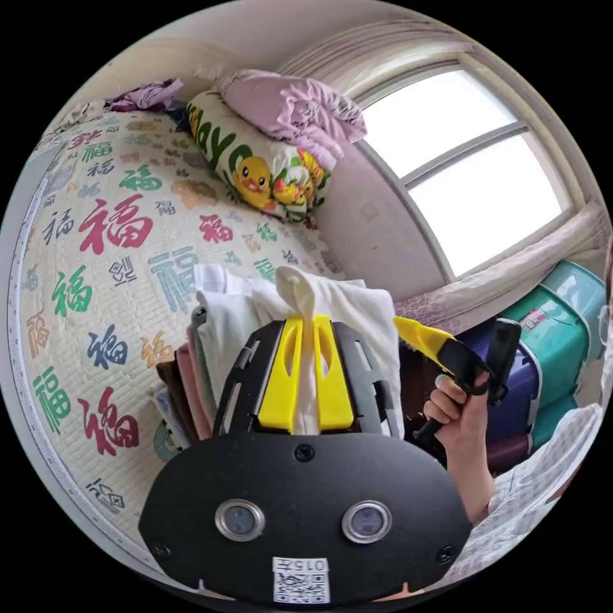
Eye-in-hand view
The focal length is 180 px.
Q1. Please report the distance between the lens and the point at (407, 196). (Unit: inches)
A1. 28.1

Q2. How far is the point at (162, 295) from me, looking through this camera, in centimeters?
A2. 29.3

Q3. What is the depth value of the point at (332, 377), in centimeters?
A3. 7.7

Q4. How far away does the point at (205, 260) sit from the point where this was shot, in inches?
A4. 16.1

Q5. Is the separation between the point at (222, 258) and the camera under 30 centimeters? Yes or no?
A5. No.

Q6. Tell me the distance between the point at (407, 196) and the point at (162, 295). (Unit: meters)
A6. 1.059

